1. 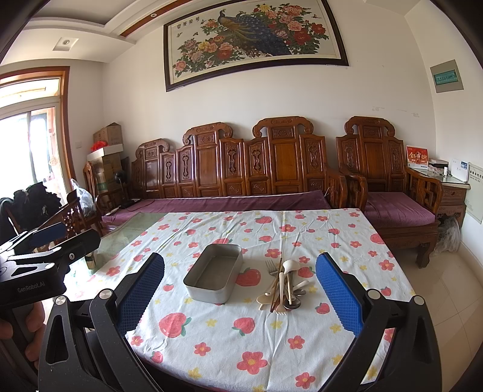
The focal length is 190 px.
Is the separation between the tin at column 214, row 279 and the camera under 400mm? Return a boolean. false
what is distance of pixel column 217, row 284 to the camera 497mm
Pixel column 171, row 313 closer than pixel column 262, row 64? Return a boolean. true
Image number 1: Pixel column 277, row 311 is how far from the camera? 379mm
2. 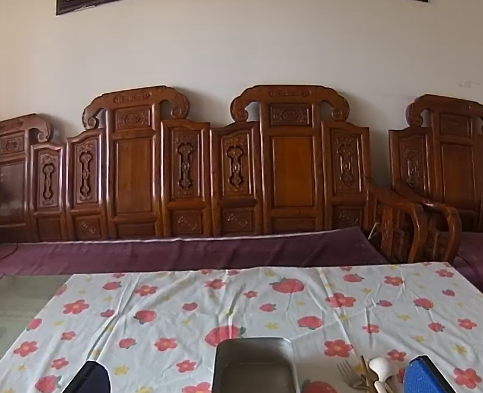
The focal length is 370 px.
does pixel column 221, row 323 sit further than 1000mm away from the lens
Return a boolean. false
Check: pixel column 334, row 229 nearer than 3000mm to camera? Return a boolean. true
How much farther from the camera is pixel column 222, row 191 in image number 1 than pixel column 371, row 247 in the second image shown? 343mm
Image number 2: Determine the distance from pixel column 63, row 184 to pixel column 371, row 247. 1422mm
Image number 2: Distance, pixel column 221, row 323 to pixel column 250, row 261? 581mm
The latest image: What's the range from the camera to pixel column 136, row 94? 1601mm
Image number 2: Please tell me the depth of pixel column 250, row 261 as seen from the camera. 1278mm
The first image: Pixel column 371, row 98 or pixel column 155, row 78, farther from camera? pixel column 155, row 78
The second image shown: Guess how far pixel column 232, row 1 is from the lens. 1540mm
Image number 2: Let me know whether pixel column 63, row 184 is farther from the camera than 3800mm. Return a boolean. false
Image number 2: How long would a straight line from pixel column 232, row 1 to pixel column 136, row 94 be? 613mm
